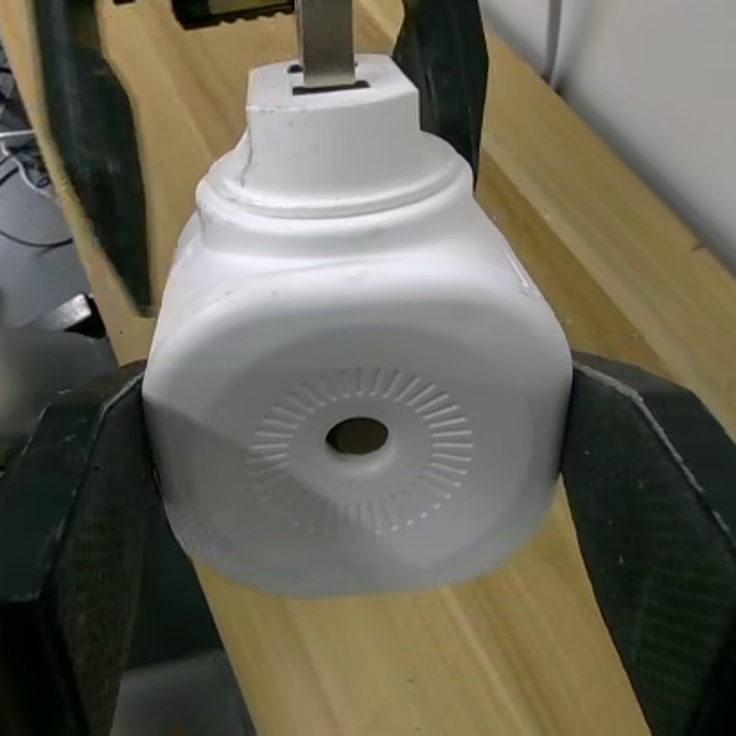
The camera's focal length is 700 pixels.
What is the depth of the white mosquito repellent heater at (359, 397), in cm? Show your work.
Physical size ≈ 7.0 cm
Edges: (338, 92), (373, 591)
Size in pixels = sqrt((373 - 338)^2 + (591 - 92)^2) = 500 px
Distance = focal length * physical size / size in pixels = 700 * 7.0 / 500 = 9.8 cm
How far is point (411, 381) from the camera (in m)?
0.086
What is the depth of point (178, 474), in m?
0.092
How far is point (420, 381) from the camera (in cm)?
8.6
